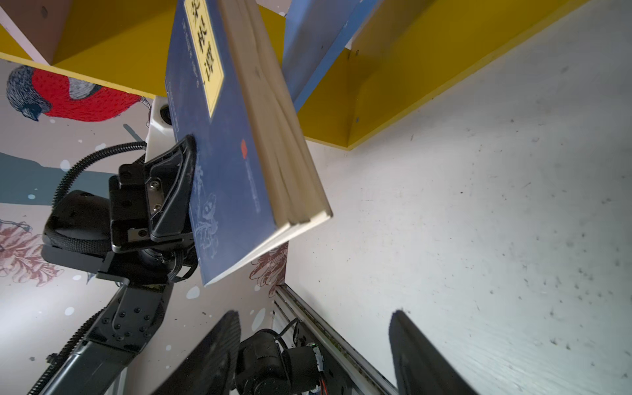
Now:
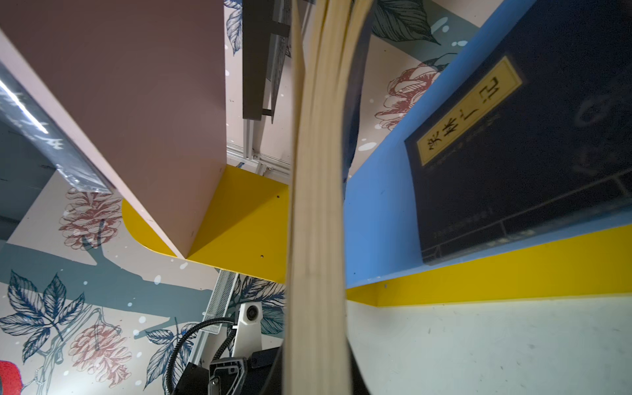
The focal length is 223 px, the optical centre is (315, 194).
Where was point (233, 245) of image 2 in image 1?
[138, 56]
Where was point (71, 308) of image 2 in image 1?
out of view
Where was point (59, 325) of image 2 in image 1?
out of view
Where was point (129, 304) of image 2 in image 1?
[31, 196]
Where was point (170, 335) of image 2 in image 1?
hidden
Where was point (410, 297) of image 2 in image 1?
[389, 113]
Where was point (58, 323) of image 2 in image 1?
out of view
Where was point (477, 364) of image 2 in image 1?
[475, 136]
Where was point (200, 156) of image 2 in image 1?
out of view
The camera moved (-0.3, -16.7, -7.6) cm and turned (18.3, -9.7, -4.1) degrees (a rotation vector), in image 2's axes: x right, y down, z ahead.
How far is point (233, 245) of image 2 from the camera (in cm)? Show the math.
Match in image 1: (138, 56)
Lens distortion: small, but non-square pixels can throw off triangulation
Estimated depth ≈ 42.6 cm
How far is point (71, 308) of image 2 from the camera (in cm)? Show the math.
Match in image 1: out of view, so can't triangulate
Estimated depth ≈ 60.8 cm
